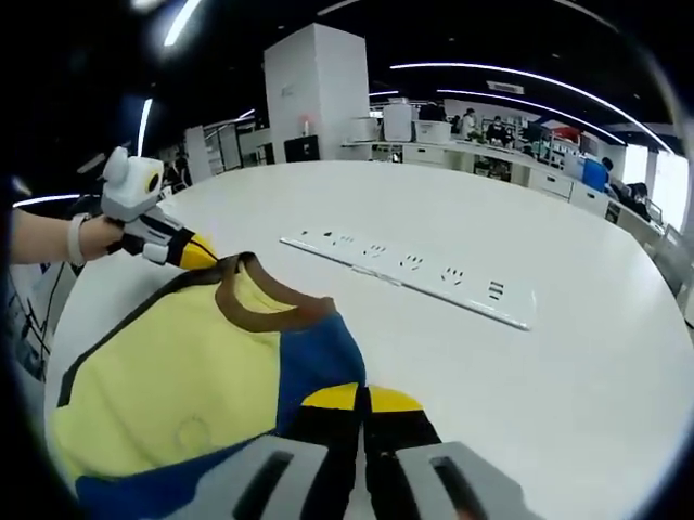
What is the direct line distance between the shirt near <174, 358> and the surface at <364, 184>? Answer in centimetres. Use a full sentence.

The segment joining the shirt near <174, 358> and the surface at <364, 184> has a length of 48.8 centimetres.

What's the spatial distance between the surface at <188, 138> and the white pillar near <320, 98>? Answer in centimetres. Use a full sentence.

The Euclidean distance from the surface at <188, 138> to the white pillar near <320, 98> measures 442.0 centimetres.

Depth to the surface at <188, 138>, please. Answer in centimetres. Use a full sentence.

Looking through the camera, the surface at <188, 138> is about 366.1 centimetres away.

